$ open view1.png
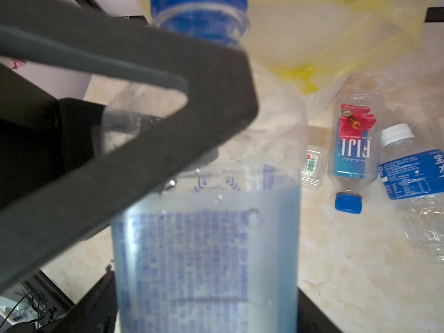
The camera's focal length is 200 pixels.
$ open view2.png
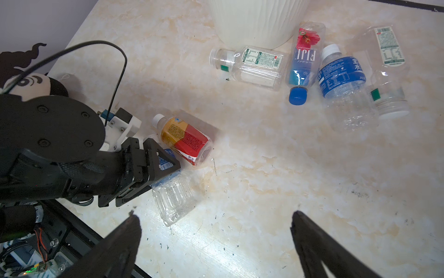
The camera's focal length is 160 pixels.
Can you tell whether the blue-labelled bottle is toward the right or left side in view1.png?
Right
